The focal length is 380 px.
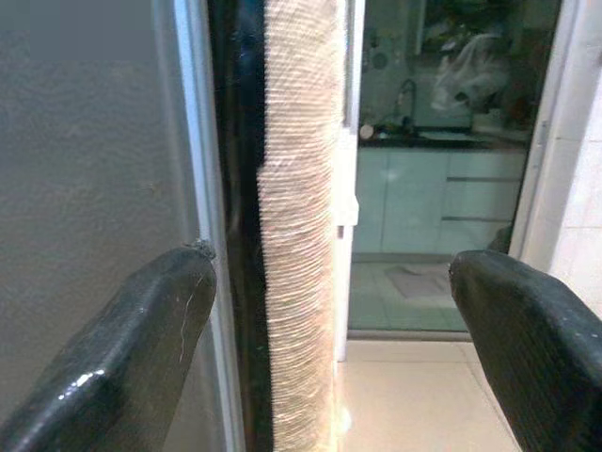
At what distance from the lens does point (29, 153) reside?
0.343 ft

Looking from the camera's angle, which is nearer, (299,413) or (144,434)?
(144,434)

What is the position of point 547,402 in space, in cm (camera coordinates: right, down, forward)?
(3.8, 2.8, 6.0)

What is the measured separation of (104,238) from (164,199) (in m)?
0.024

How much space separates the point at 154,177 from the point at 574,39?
48.92 inches

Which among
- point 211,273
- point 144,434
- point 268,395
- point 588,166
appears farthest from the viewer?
point 588,166

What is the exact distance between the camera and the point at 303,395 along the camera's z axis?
0.405ft

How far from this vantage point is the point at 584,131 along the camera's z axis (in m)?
1.016

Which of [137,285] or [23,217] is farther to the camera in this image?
[23,217]

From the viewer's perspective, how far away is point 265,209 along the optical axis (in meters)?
0.092

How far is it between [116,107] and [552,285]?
0.108 m

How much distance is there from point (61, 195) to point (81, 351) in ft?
0.237

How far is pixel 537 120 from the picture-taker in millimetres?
1105

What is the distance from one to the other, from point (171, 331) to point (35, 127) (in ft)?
0.248

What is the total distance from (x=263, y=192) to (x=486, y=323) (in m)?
0.057

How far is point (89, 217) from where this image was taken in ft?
0.367

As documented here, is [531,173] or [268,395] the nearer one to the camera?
[268,395]

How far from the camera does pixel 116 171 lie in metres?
0.105

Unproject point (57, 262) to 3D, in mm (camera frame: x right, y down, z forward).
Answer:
(-80, 11, 119)

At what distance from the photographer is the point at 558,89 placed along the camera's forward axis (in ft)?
3.416

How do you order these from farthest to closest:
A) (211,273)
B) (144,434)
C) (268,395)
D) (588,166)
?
(588,166), (268,395), (211,273), (144,434)

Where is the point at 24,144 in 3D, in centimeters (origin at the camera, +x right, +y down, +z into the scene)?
(-7.9, -2.3, 10.3)

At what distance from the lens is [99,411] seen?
5.2 cm
